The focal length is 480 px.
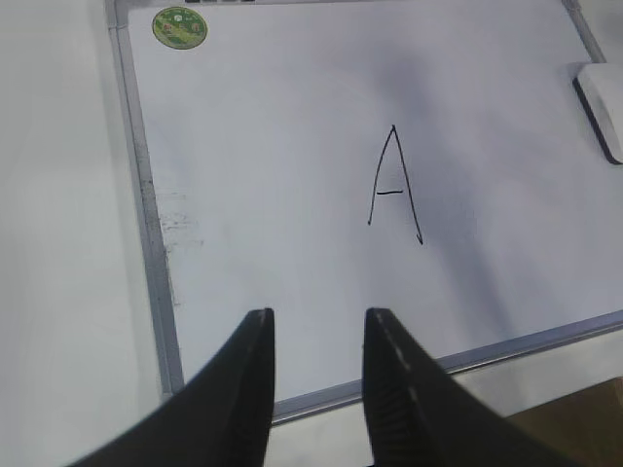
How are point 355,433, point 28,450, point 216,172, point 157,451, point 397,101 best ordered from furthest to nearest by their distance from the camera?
1. point 397,101
2. point 216,172
3. point 355,433
4. point 28,450
5. point 157,451

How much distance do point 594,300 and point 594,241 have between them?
0.067 m

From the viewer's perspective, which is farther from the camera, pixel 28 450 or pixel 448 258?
pixel 448 258

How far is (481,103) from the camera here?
0.560 m

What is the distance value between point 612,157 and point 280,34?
1.353ft

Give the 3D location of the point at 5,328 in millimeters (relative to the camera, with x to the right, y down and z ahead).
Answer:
(-236, 85, 372)

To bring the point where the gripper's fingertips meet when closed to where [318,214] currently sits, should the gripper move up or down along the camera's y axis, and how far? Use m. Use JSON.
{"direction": "up", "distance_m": 0.038}

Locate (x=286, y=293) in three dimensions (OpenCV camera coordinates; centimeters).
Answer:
(-2.2, 6.8, 42.5)

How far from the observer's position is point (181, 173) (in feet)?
1.457

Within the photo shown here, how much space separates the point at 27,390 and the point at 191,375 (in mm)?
118

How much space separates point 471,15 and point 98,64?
1.464ft

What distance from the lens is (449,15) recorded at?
602mm

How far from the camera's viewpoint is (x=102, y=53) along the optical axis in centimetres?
47.9

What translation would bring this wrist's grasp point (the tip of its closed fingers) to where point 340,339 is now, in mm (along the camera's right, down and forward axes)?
(22, 72, 301)

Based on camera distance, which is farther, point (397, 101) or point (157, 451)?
point (397, 101)

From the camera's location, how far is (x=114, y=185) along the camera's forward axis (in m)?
0.432

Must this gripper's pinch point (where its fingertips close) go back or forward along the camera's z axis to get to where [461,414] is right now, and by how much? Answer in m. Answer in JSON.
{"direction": "back", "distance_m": 0.046}

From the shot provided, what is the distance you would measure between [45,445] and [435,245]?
368mm

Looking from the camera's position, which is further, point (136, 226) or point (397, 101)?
point (397, 101)

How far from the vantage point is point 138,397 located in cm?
37.4

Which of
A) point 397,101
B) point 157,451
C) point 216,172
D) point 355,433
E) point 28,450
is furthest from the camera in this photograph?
point 397,101

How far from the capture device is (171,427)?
0.069 metres

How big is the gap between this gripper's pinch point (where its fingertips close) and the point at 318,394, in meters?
0.301

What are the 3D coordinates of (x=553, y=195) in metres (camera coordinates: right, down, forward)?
(0.268, -0.025, 0.534)

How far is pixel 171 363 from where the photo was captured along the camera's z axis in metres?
0.384

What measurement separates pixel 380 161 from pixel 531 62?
0.265 m

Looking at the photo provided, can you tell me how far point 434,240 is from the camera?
0.479m
